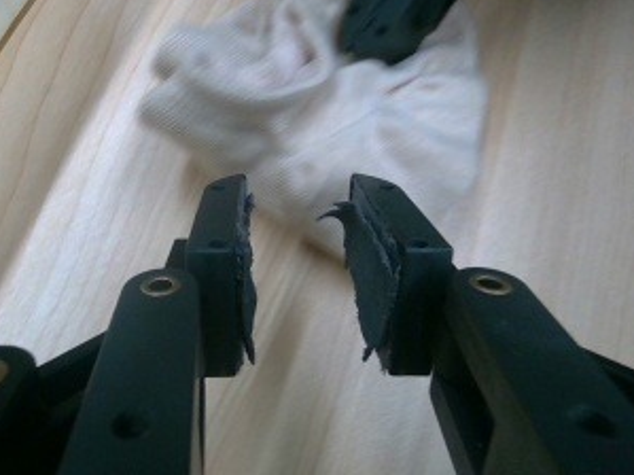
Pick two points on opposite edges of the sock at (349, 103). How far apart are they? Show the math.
Real size ≈ 8.7 cm
Opposite edges: (203, 24), (477, 172)
Apparent size = √((477 - 203)² + (172 - 24)²) = 311 px
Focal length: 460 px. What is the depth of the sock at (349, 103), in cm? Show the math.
Distance = focal length · real size / apparent size = 460 · 8.7 / 311 = 12.9 cm
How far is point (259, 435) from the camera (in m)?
0.12
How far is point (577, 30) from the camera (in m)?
0.18
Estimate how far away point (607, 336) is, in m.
0.14
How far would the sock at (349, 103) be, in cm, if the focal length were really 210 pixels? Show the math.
Distance = focal length · real size / apparent size = 210 · 8.7 / 311 = 5.9 cm
